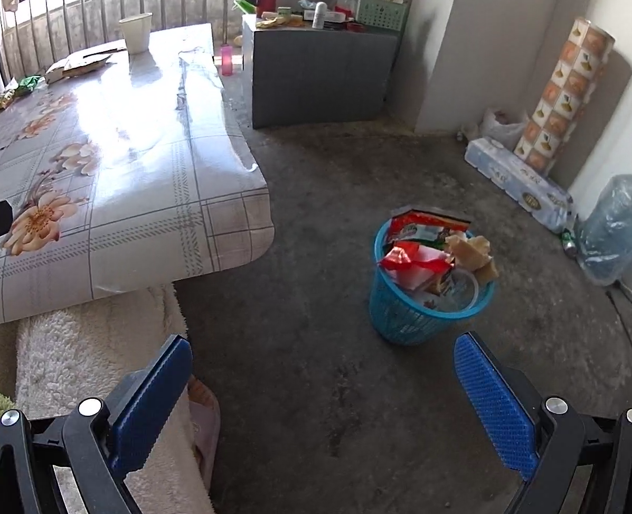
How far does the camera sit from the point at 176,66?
That's 44.7 cm.

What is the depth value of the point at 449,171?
115.0 cm, roughly.

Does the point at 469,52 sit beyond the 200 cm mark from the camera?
No.

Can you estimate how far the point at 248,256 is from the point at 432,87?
Best guess: 123.2 cm.

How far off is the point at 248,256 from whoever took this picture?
It's 25.8 cm away.

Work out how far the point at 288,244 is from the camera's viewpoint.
Roughly 84.1 cm.

